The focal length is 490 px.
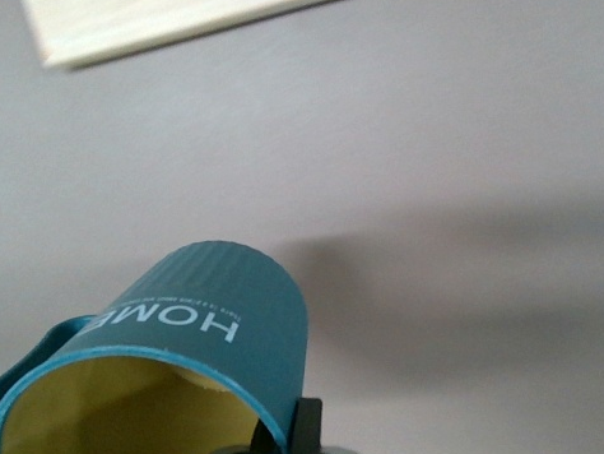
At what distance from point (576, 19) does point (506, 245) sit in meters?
0.129

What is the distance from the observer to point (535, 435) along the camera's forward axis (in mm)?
307

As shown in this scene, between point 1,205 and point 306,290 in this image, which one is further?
point 1,205

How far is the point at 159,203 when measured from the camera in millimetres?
324

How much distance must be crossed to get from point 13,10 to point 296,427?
0.317 meters

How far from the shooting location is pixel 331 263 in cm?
31.1

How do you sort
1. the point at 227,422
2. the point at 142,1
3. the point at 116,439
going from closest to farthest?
the point at 116,439, the point at 227,422, the point at 142,1

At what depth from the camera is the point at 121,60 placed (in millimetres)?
312

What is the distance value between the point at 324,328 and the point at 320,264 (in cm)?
4.3

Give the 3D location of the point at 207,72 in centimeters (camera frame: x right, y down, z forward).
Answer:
(-5.7, -9.3, 30.4)

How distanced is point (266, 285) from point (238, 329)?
0.123 ft

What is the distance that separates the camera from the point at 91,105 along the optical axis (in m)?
0.321

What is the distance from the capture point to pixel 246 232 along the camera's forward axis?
0.317m

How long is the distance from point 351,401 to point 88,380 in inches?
7.57

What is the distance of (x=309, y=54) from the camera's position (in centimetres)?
29.1

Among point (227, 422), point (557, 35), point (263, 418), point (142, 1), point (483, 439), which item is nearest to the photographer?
point (263, 418)

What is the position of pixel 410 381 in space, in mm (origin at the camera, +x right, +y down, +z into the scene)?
(71, 102, 316)

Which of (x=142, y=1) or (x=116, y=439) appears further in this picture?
(x=142, y=1)

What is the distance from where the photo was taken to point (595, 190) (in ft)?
0.905

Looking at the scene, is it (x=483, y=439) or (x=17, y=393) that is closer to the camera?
(x=17, y=393)

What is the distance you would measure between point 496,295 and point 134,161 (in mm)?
243

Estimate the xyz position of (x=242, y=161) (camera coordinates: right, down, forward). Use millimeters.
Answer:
(-36, -40, 310)

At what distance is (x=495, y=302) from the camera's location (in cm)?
29.7
